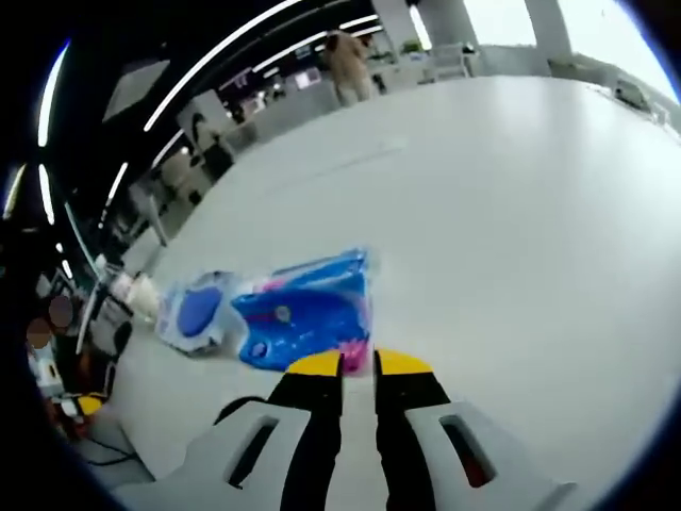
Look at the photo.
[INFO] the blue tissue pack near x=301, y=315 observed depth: 17.8 centimeters
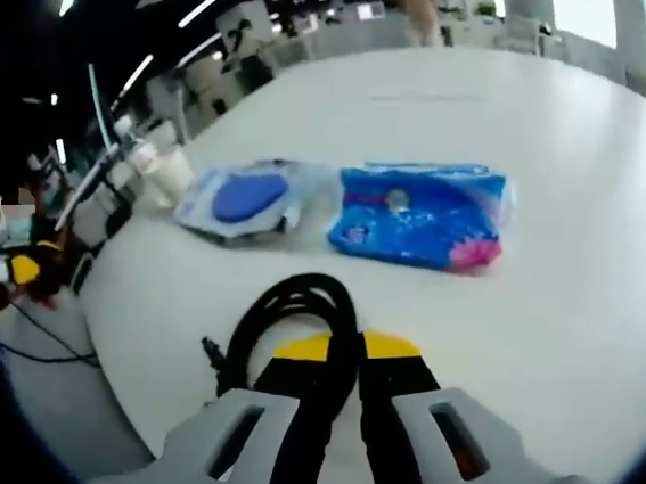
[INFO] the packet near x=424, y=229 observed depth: 16.0 centimeters
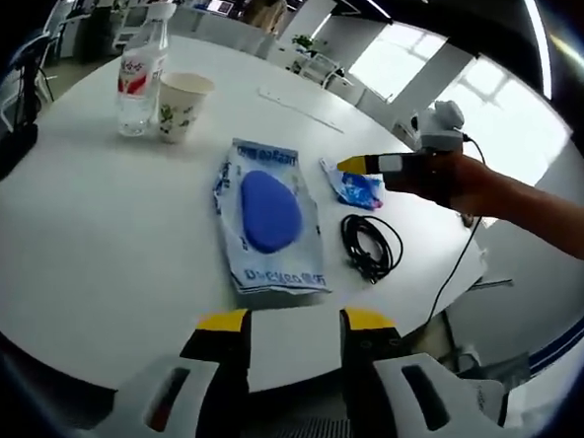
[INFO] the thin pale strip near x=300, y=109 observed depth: 54.3 centimeters
